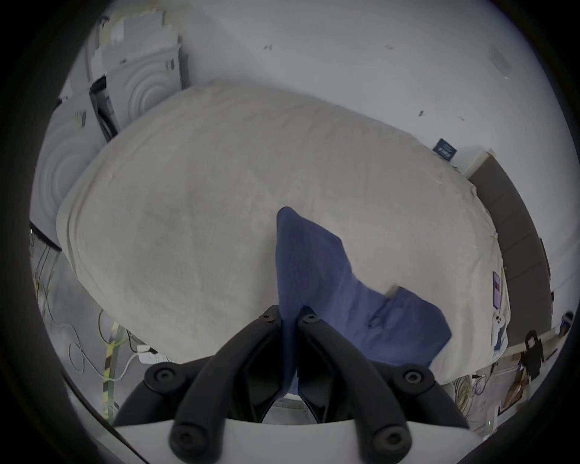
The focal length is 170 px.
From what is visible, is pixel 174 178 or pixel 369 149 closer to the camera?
pixel 174 178

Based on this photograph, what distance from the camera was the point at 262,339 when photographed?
70 mm

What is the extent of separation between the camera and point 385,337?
23.7 cm

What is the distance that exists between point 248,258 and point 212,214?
11.6 cm

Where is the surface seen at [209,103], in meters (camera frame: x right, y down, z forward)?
(-0.362, -0.577, 0.565)

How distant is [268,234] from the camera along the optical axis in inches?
12.31

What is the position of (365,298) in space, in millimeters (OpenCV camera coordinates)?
(135, 118, 276)

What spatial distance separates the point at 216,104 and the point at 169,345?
2.726ft

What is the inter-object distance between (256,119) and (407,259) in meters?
0.63

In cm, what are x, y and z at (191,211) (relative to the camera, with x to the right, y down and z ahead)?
(-20.2, -4.4, 30.9)

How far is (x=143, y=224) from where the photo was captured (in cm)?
27.5

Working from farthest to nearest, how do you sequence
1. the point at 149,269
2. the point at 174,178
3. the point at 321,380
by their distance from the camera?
the point at 174,178, the point at 149,269, the point at 321,380

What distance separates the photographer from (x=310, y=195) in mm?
370

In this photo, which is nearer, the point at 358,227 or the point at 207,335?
the point at 207,335

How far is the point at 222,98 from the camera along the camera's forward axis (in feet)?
1.99

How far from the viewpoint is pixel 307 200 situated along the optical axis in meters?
0.36

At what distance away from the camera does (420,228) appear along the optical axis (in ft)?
1.29

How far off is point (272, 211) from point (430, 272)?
419 millimetres

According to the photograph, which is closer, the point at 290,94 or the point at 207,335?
the point at 207,335

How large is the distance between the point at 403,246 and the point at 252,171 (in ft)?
1.31

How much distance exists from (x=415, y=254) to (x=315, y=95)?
100.2cm

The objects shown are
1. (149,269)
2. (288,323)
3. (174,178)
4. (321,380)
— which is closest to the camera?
(321,380)

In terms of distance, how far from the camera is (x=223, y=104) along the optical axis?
56.6 cm
